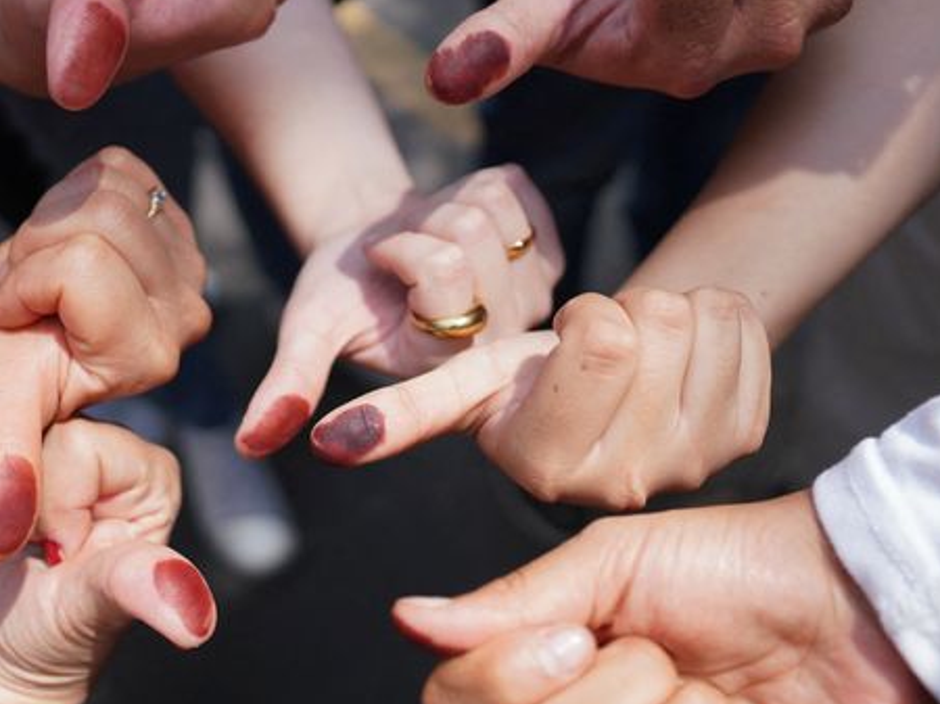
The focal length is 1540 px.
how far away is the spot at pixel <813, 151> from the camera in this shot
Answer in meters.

Approx. 0.894 m

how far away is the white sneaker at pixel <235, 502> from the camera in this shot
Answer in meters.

Approx. 1.391 m

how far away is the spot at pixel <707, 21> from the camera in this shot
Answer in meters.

Approx. 0.782 m

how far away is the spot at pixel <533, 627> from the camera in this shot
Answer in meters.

Approx. 0.746 m

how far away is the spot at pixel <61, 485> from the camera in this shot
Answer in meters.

Approx. 0.772 m

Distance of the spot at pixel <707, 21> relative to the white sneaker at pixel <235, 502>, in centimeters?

Approx. 74.9 cm

